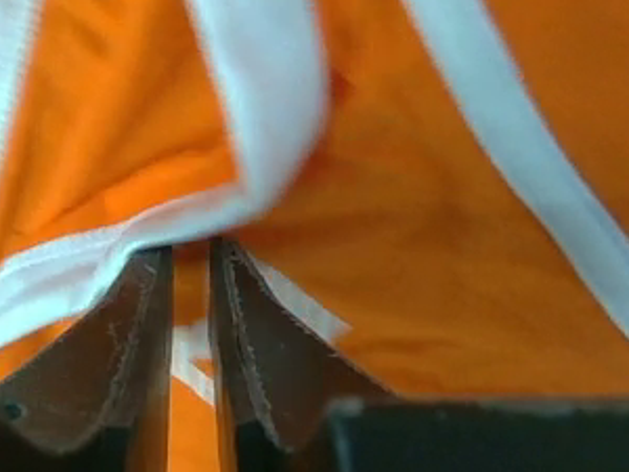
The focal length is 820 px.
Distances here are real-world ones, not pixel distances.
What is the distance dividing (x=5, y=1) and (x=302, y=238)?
0.219 ft

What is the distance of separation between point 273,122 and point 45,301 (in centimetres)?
5.9

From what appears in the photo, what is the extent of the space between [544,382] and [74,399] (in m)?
0.102

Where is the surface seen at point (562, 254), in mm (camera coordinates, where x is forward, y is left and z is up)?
(147, -42, -3)

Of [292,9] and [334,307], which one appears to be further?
[334,307]

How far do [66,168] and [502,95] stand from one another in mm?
76

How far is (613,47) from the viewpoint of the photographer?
5.05 inches

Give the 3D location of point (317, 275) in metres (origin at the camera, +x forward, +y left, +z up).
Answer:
(0.151, 0.000, -0.007)

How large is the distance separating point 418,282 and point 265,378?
2.56 inches

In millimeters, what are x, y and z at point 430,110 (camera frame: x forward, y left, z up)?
(134, -18, 20)

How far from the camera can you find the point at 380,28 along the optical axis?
129 millimetres

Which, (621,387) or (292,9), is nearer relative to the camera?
(292,9)

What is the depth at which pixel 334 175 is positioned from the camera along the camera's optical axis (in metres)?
0.141

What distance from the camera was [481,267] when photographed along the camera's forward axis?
14.9 cm

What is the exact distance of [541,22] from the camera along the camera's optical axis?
0.418 ft

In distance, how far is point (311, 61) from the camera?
131mm

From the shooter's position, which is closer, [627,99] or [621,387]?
[627,99]

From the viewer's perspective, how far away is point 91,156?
14.3 cm

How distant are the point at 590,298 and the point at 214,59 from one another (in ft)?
0.251

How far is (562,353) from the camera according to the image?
155 millimetres

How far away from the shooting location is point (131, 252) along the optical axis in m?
0.139
